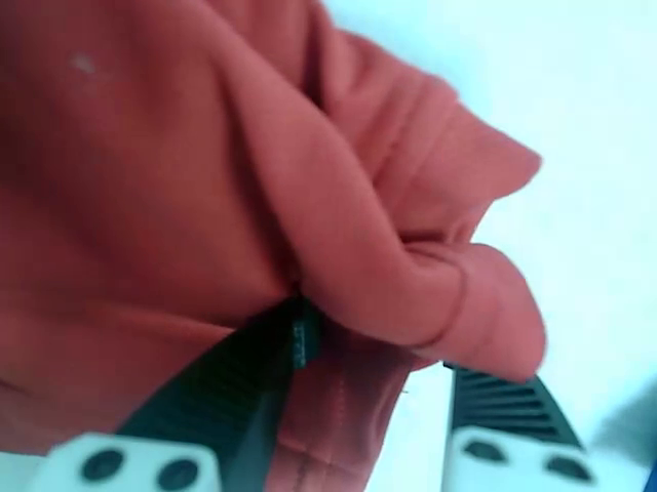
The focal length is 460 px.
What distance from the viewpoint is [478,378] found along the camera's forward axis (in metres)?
0.098

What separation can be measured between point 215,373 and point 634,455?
0.422 ft

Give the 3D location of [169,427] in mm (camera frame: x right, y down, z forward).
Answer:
(-30, 32, 82)

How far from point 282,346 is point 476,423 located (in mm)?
45

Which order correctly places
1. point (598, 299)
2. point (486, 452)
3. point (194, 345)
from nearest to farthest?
point (486, 452) → point (598, 299) → point (194, 345)

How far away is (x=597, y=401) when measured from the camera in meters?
0.128

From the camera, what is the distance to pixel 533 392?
0.092 metres

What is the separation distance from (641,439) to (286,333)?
0.360ft

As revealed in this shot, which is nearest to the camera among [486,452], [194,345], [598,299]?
[486,452]

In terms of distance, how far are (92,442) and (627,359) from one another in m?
0.122

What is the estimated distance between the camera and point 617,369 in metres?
0.121

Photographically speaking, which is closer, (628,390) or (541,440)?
(541,440)

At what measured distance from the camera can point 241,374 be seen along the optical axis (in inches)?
3.85

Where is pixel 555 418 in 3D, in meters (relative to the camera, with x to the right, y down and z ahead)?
(0.040, 0.031, 0.085)

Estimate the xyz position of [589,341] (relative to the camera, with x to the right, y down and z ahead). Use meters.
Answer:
(0.063, 0.024, 0.116)

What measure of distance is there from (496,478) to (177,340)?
0.298 feet

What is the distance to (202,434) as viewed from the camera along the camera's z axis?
82 mm

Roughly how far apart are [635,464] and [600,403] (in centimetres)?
3.4

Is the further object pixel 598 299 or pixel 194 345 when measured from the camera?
pixel 194 345

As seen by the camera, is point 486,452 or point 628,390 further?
point 628,390

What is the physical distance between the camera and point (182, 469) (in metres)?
0.072

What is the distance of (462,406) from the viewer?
0.090 metres

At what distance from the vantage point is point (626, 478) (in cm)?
14.6
